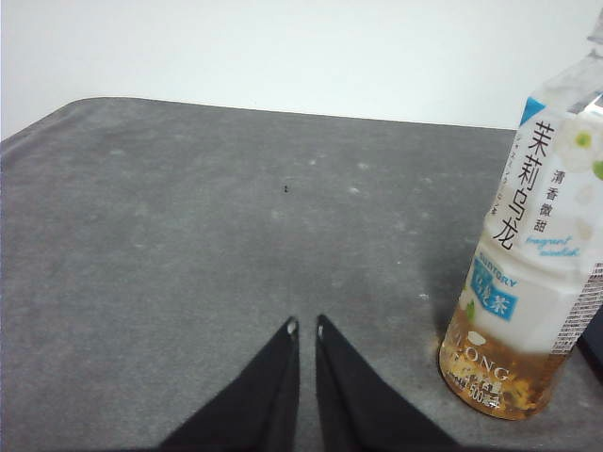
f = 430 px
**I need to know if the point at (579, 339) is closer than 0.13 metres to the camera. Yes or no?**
No

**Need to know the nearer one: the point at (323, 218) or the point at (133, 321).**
Of the point at (323, 218) and the point at (133, 321), the lower depth value goes to the point at (133, 321).

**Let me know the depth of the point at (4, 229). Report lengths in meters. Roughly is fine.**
The point at (4, 229) sits 0.37 metres from the camera.

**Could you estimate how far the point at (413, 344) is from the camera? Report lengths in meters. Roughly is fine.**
Seen from the camera, the point at (413, 344) lies at a depth of 0.29 metres.

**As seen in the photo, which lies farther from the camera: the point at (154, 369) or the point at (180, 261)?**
Comparing how far the point at (154, 369) and the point at (180, 261) are from the camera, the farther is the point at (180, 261).

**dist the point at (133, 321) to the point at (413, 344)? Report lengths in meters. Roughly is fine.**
The direct distance between the point at (133, 321) and the point at (413, 344) works out to 0.19 metres.

